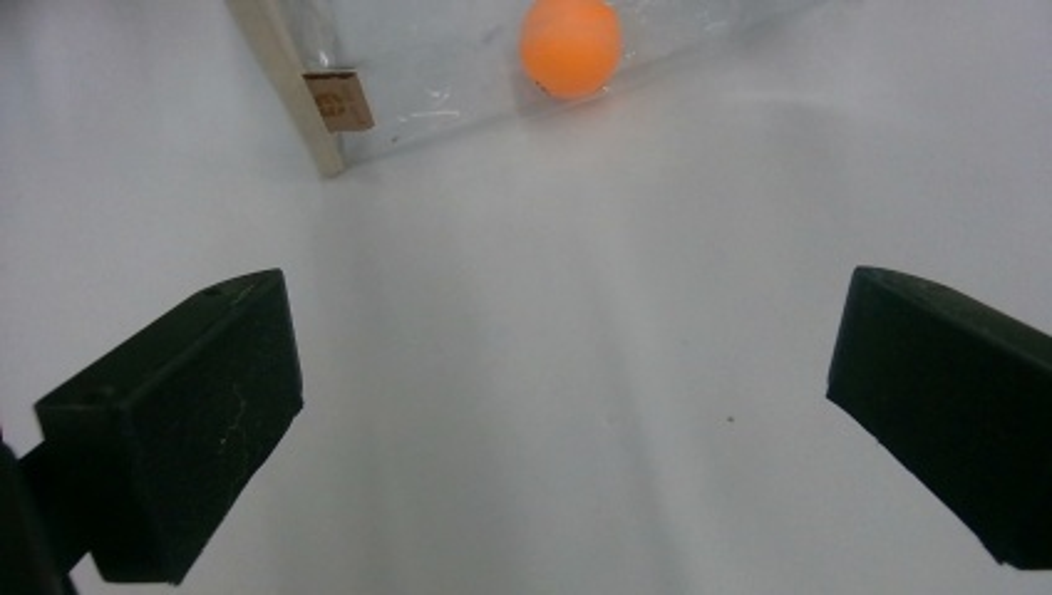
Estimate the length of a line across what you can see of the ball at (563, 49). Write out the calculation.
True size ≈ 3.9 cm
Edge pixels: (519, 49), (621, 49)
Apparent size = 621 - 519 = 102 px
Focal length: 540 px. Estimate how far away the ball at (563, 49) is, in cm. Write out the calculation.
Distance from the camera = focal length × true size / apparent size = 540 × 3.9 / 102 = 20.6 cm
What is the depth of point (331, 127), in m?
0.205
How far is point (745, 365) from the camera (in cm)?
21.3
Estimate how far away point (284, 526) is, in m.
0.215
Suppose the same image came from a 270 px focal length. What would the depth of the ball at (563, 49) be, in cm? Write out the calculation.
Distance from the camera = focal length × true size / apparent size = 270 × 3.9 / 102 = 10.3 cm
